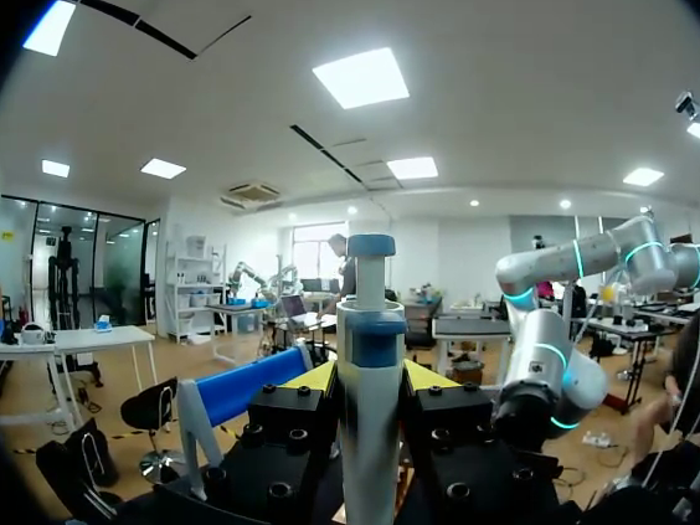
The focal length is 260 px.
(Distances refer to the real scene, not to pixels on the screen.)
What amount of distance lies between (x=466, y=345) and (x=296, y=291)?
2.65 metres

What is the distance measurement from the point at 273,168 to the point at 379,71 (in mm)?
2211

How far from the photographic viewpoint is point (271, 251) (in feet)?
20.27

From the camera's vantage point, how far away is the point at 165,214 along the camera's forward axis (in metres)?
3.98

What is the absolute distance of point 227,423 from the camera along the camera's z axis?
5.434 feet

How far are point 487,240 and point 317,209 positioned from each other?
11.480ft

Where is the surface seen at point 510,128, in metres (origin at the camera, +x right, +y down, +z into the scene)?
(1.606, -1.382, 2.061)

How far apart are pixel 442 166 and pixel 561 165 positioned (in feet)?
5.70

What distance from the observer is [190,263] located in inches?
165.62

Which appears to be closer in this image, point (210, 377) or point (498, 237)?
point (210, 377)

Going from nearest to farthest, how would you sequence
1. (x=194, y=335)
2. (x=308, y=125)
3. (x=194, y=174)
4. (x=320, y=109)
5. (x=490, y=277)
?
1. (x=320, y=109)
2. (x=308, y=125)
3. (x=194, y=174)
4. (x=194, y=335)
5. (x=490, y=277)

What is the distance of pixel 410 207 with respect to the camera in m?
4.86

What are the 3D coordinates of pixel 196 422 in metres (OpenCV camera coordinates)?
(-0.200, 0.202, 0.249)

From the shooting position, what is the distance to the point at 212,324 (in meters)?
3.40

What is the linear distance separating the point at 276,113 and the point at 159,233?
3559 mm

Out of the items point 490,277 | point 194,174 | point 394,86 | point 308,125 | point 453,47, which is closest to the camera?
point 453,47

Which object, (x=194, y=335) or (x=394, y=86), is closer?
(x=394, y=86)

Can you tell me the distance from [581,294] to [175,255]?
697.2 centimetres

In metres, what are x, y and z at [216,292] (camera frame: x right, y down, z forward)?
(-2.603, 0.569, 4.648)

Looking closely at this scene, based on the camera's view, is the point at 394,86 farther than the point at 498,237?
No

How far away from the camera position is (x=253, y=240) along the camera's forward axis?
225.57 inches

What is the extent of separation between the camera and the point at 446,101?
73.37 inches

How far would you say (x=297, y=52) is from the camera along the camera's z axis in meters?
1.38
